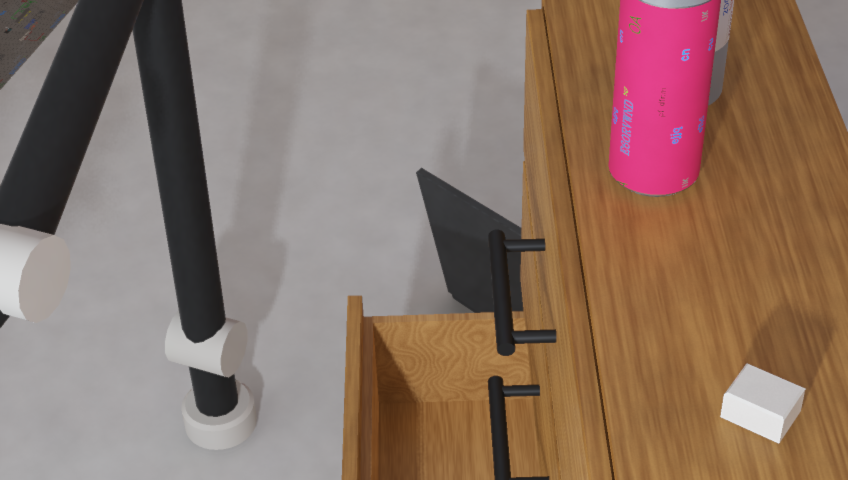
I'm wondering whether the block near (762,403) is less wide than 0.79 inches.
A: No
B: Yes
A: No
